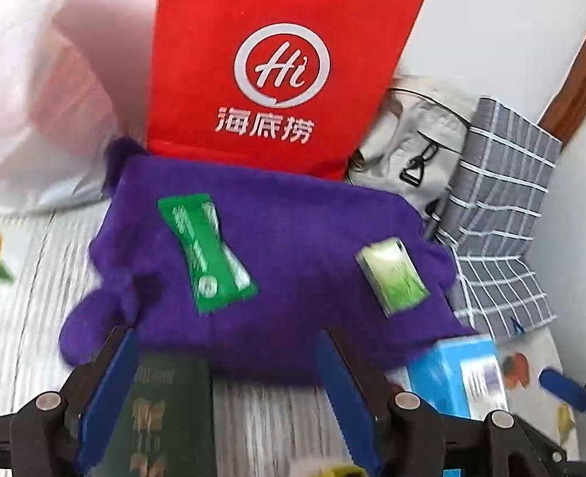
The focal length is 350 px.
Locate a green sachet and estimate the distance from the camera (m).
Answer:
[208, 258], 0.308 m

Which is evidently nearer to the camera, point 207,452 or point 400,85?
point 207,452

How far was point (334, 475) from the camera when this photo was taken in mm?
207

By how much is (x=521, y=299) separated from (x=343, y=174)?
13.03 inches

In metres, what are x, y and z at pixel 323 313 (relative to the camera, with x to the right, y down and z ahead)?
(0.030, 0.070, 0.325)

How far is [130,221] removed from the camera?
0.28 m

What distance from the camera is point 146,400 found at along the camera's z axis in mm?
173

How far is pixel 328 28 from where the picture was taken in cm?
25.9

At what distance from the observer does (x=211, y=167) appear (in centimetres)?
34.7

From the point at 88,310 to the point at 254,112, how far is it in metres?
0.23

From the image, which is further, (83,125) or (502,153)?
(502,153)

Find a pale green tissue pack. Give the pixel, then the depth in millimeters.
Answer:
(392, 272), 354 millimeters

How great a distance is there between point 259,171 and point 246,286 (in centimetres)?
12.9

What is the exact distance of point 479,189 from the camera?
1.208ft

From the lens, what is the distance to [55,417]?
2.27 inches

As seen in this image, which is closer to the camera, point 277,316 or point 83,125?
point 83,125

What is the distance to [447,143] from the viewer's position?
39.0 centimetres

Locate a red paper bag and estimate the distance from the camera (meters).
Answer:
(279, 58), 0.273 meters

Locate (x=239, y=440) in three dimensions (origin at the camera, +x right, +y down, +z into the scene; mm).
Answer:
(-35, 155, 233)

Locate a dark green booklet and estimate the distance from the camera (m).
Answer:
(159,444), 0.160 m

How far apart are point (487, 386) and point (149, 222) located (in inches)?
14.11

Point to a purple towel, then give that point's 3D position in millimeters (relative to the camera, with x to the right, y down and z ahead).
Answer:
[290,218], at (-3, -22, 382)
